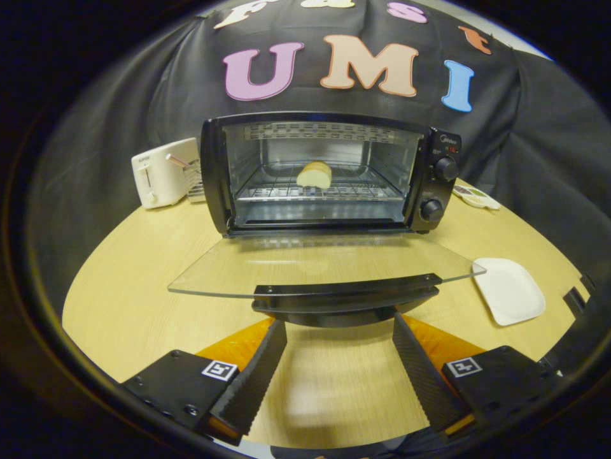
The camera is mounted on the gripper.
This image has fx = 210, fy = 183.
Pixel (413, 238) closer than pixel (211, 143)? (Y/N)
N.
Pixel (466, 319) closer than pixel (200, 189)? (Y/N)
Y.
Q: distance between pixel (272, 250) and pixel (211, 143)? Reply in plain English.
Close to 17.3 cm.
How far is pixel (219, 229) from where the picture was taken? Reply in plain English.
26.2 cm.
